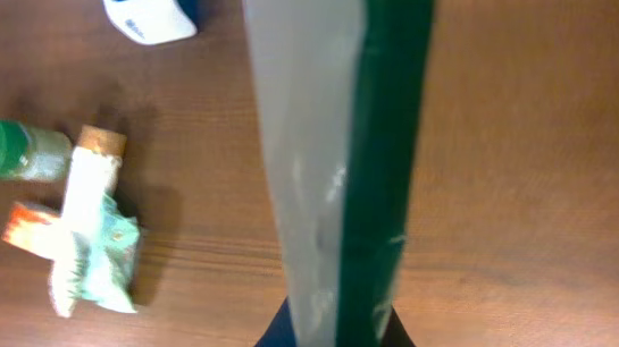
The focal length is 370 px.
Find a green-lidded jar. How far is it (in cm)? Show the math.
Pixel: (22, 152)
Endpoints: (19, 178), (23, 125)
Apparent span = √((23 − 19)² + (178 − 125)²) = 53 px
Real span ≈ 6.2 cm
Distance from the camera = focal length × real span ÷ apparent span = 370 × 6.2 ÷ 53 = 43.3 cm
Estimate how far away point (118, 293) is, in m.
0.40
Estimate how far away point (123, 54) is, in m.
0.49
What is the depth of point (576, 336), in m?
0.32
